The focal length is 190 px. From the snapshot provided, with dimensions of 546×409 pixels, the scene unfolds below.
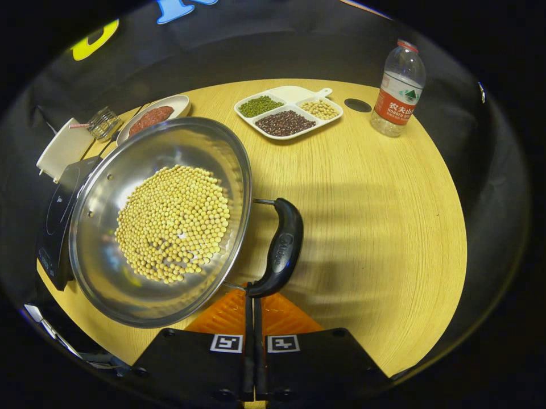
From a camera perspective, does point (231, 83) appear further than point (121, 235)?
Yes

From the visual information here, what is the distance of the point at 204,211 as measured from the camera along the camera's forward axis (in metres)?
0.196

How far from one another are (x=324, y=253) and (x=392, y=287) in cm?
8.9

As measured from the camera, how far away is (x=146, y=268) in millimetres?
166

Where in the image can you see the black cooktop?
[53,227]

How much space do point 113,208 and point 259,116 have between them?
282 millimetres

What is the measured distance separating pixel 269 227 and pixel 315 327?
0.405ft

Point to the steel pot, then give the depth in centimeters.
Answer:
(104, 250), 16.6 centimeters

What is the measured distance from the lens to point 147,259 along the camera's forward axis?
170 millimetres

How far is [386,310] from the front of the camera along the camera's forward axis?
0.417ft

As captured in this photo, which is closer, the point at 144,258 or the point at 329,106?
the point at 144,258

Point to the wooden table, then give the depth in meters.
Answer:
[389, 227], 0.170 meters

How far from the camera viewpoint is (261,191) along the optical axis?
210 mm

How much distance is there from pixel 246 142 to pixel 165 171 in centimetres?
13.0

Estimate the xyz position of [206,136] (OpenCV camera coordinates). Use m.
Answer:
(-0.078, -0.093, 0.194)

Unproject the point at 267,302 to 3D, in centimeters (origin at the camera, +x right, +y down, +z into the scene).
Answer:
(-0.2, 7.4, 10.6)

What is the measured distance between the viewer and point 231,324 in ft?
0.256

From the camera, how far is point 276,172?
0.722 feet

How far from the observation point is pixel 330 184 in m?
0.203
